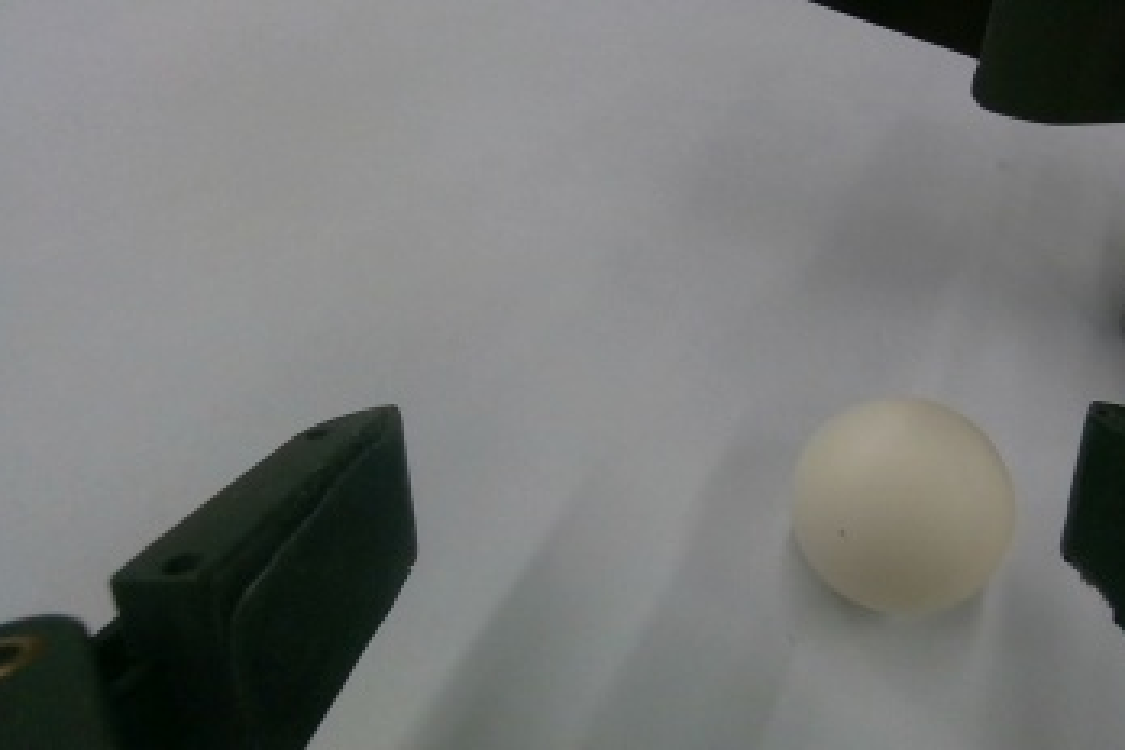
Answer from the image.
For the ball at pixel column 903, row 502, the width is 3.9 centimeters.
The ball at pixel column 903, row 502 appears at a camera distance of 11.8 centimeters.
